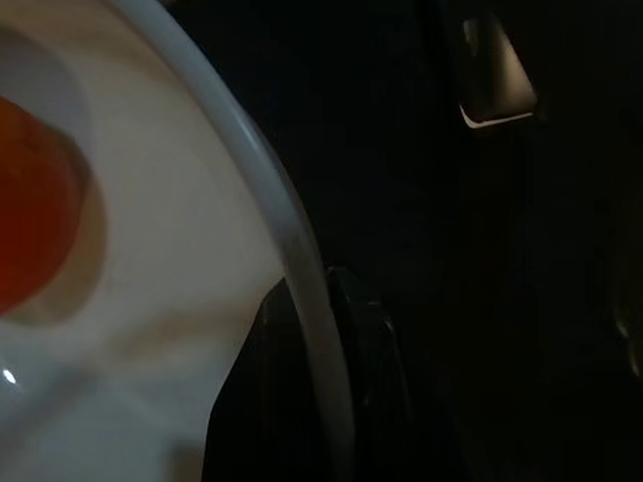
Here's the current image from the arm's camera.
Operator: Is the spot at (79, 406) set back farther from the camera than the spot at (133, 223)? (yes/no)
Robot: Yes.
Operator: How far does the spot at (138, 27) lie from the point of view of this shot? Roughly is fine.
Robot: ~65 millimeters.
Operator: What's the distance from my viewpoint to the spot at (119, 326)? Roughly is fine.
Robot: ~143 millimeters.
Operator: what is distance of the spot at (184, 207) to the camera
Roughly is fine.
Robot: ~119 millimeters.
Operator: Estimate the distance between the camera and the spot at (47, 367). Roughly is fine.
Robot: ~156 millimeters.
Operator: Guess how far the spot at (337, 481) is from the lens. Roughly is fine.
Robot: ~70 millimeters.
